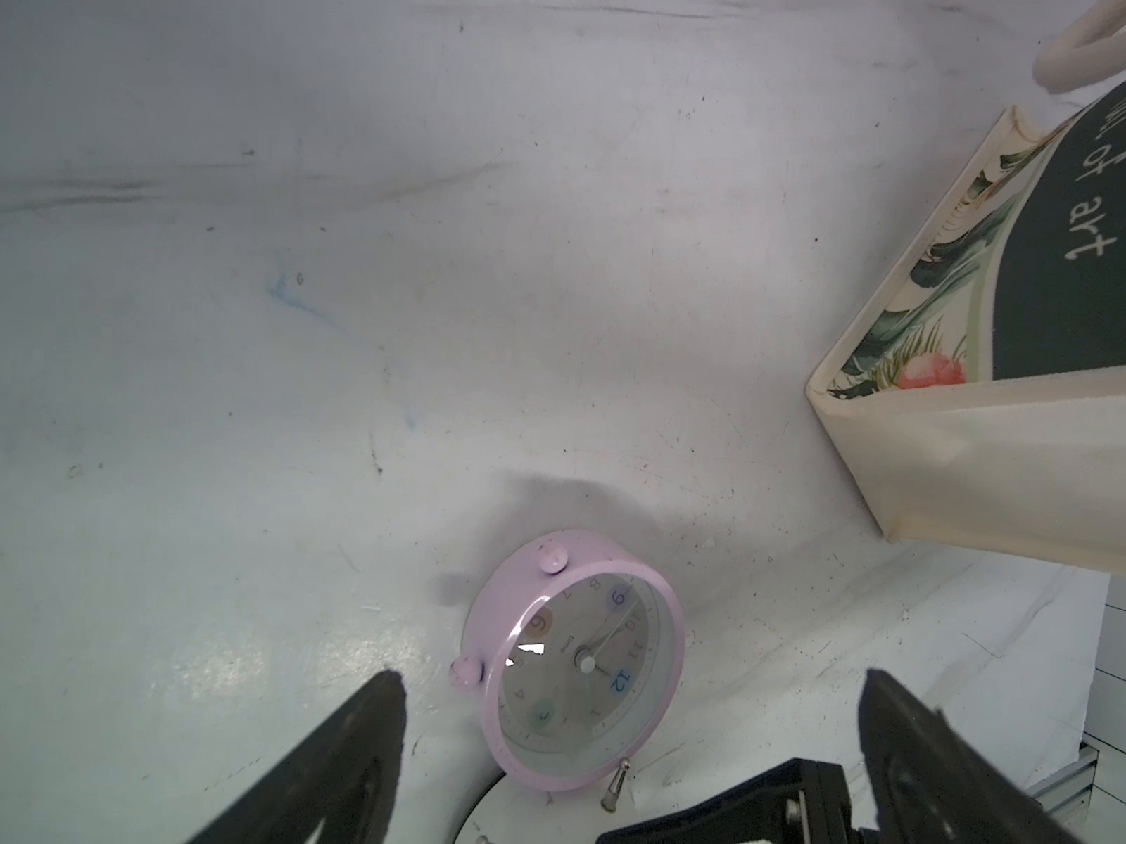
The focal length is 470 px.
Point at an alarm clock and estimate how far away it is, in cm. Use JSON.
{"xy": [570, 660], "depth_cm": 18.6}
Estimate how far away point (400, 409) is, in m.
0.17
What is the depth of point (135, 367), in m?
0.13
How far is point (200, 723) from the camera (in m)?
0.15
